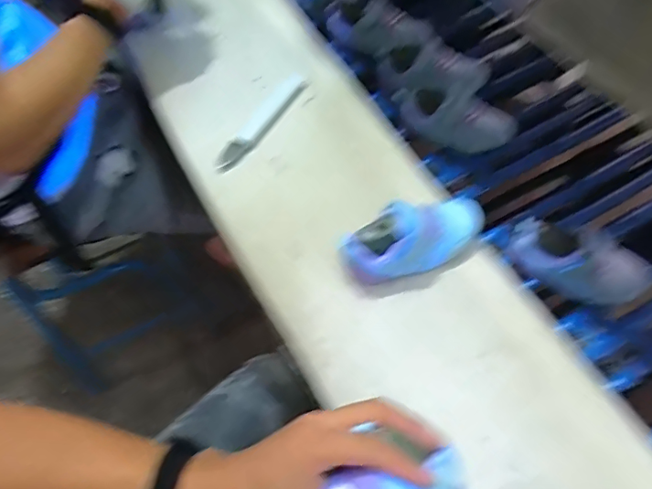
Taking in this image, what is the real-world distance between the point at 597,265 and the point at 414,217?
215 millimetres

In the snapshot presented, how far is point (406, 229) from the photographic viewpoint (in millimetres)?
501

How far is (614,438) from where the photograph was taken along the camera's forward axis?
0.45 metres

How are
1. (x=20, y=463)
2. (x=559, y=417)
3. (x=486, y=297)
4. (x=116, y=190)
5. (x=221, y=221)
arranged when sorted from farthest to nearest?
(x=116, y=190)
(x=221, y=221)
(x=486, y=297)
(x=559, y=417)
(x=20, y=463)

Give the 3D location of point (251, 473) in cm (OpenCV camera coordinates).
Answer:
(-5.0, 15.5, 35.3)

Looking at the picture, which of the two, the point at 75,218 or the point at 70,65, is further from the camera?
the point at 75,218

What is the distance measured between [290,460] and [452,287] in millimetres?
266

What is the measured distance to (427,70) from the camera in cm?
70.4

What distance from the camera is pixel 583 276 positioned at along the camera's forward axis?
0.55m

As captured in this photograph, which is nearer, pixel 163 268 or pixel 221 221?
pixel 221 221

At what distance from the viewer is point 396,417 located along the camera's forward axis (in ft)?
1.25

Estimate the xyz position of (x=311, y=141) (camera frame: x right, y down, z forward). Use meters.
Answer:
(-0.018, -0.133, 0.667)

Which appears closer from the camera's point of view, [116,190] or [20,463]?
[20,463]

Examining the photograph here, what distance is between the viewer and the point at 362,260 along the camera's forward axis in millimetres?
522

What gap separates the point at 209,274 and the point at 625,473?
104.7 cm

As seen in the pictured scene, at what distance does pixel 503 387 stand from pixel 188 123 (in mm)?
490

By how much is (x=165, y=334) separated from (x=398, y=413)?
1036 millimetres

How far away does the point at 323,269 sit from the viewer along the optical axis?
0.57 metres

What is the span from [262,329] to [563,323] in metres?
0.90

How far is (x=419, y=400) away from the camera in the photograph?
1.621 feet

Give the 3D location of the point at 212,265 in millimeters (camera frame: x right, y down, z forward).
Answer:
(-284, 53, 1317)

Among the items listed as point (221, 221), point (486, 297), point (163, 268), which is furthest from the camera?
point (163, 268)

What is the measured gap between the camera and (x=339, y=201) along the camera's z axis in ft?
2.05
